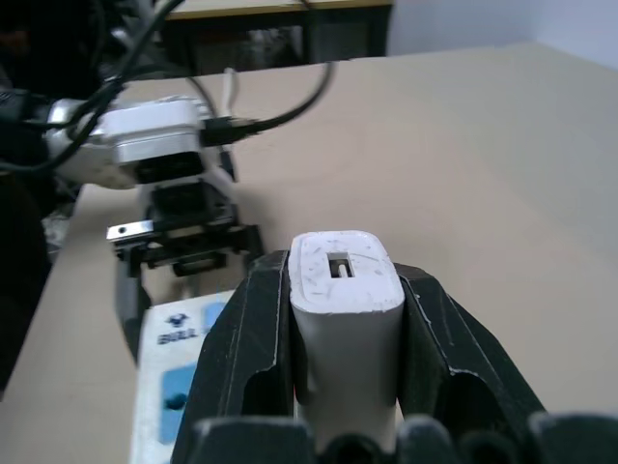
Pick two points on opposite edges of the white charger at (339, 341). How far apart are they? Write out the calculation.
Real size ≈ 1.8 cm
Edges: (303, 344), (399, 338)
Size in the image = √((399 − 303)² + (344 − 338)²) = 96 px
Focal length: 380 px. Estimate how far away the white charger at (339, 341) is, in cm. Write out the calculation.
Distance = focal length × real size / size in the image = 380 × 1.8 / 96 = 7.1 cm
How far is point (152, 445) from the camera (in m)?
0.148
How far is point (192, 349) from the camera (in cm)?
18.2
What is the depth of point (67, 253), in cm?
30.2
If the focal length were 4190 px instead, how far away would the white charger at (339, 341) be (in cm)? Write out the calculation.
Distance = focal length × real size / size in the image = 4190 × 1.8 / 96 = 78.6 cm
